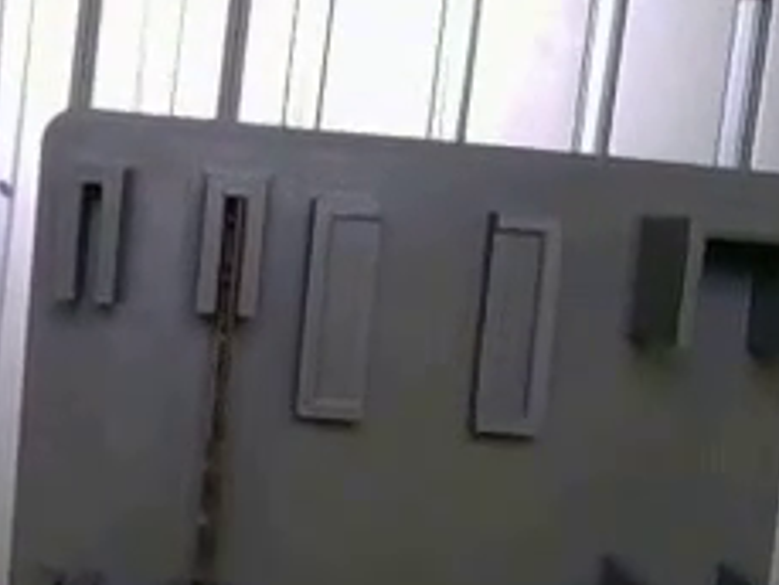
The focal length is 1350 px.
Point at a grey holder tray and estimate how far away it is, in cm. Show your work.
Pixel: (511, 386)
Endpoints: (19, 496), (768, 563)
Size in pixels = √((768 - 19)² + (563 - 496)²) = 752 px
Physical size ≈ 20.4 cm
Depth = focal length · physical size / size in pixels = 1350 · 20.4 / 752 = 36.6 cm
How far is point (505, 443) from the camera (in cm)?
36.1
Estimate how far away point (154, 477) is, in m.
0.359
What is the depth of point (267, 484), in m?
0.360
